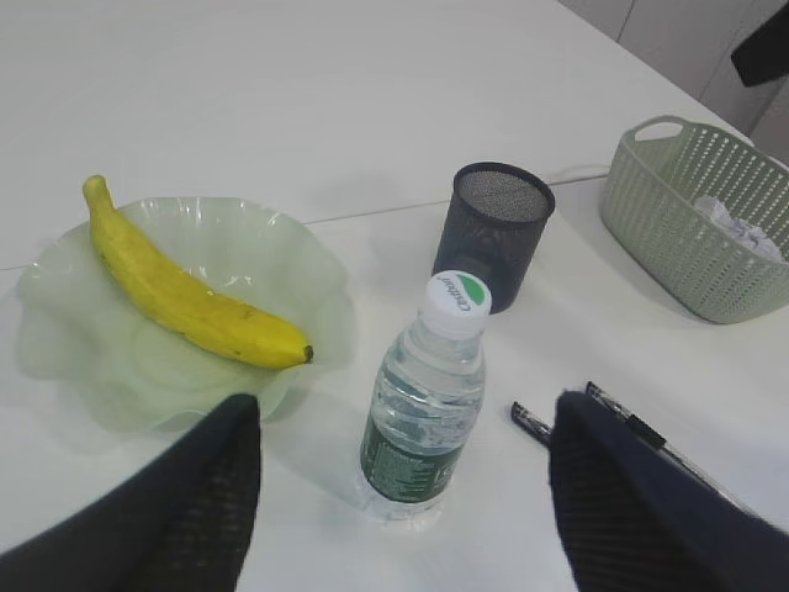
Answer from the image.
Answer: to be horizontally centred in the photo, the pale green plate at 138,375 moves right.
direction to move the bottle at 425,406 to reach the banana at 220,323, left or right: left
